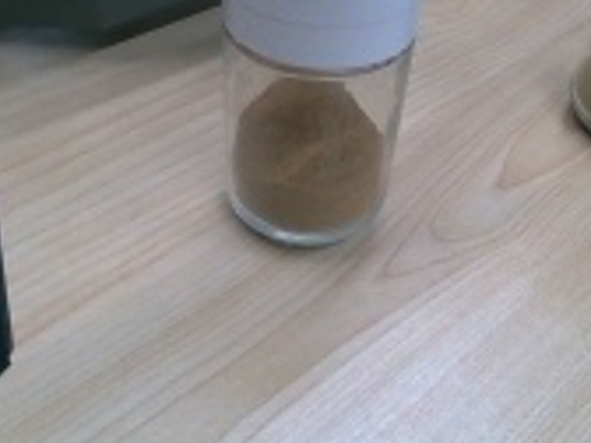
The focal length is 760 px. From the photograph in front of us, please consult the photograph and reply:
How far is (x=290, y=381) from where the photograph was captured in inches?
10.46

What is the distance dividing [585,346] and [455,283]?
52mm

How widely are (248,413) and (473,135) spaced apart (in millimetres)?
183

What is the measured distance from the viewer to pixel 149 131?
0.356 metres

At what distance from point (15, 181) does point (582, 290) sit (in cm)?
23.8

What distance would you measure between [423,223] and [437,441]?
0.329 ft

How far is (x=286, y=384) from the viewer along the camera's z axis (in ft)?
0.866

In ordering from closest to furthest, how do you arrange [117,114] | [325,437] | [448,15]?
1. [325,437]
2. [117,114]
3. [448,15]

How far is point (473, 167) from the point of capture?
1.154 feet

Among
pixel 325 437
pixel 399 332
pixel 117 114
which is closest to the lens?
pixel 325 437

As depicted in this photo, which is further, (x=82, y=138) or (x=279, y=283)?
(x=82, y=138)

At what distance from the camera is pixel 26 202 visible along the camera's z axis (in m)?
0.317

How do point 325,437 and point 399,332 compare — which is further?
point 399,332

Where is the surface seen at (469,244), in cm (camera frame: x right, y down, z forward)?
(7.1, 0.9, 31.6)

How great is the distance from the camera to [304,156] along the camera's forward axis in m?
0.265

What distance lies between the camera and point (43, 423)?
247mm

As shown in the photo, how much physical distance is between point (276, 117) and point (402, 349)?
9.5 centimetres

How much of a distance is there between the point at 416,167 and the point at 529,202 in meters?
0.052

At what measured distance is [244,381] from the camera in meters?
0.265

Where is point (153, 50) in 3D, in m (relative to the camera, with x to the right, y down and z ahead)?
(-0.077, -0.092, 0.404)

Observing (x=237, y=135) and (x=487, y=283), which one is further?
(x=487, y=283)

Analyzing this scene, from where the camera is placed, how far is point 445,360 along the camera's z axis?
276 millimetres

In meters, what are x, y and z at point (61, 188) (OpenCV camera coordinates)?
(-0.101, -0.015, 0.325)
